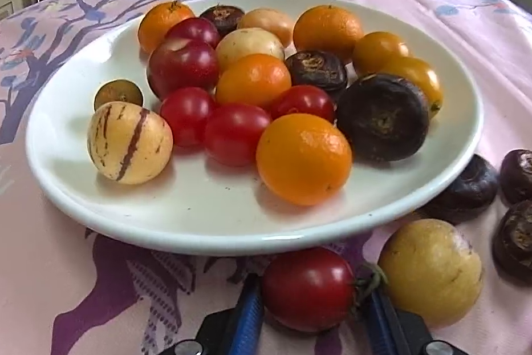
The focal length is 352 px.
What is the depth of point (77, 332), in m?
0.113
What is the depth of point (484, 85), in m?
0.251
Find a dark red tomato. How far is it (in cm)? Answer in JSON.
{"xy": [308, 289], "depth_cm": 10.6}
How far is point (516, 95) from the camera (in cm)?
24.2
